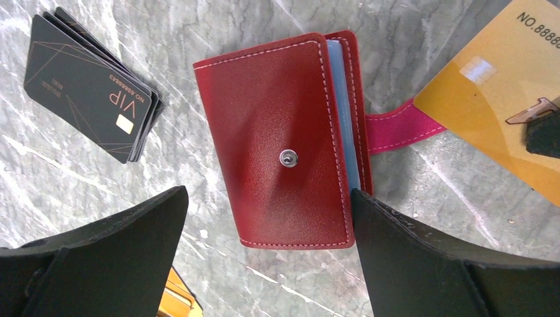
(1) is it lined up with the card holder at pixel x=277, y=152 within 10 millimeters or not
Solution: no
